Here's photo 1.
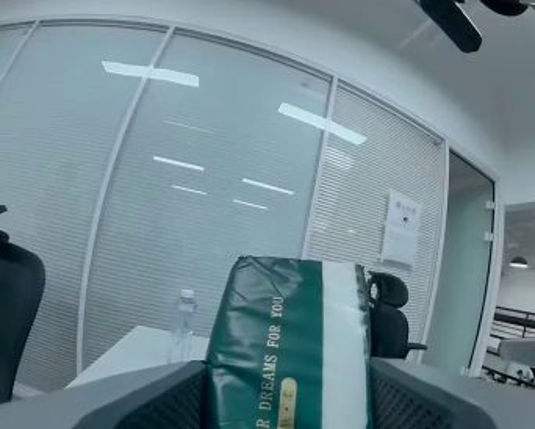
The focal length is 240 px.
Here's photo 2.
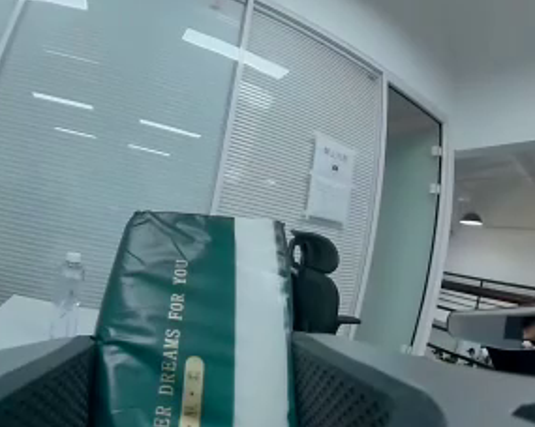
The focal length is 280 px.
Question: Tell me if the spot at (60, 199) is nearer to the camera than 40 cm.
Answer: No

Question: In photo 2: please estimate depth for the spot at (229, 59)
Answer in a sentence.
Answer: The camera is separated from the spot at (229, 59) by 129 cm.

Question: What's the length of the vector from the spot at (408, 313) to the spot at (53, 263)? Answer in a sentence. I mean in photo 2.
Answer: Taking depth into account, the spot at (408, 313) and the spot at (53, 263) are 248 cm apart.

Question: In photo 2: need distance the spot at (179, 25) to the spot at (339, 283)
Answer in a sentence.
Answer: The straight-line distance between the spot at (179, 25) and the spot at (339, 283) is 164 cm.

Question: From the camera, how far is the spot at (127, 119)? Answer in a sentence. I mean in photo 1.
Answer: Along the camera's viewing axis, the spot at (127, 119) is 114 cm out.

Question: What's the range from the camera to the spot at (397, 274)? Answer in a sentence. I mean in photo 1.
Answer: The range from the camera to the spot at (397, 274) is 137 cm.

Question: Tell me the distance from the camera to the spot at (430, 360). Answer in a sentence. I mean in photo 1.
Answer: The camera is separated from the spot at (430, 360) by 147 cm.

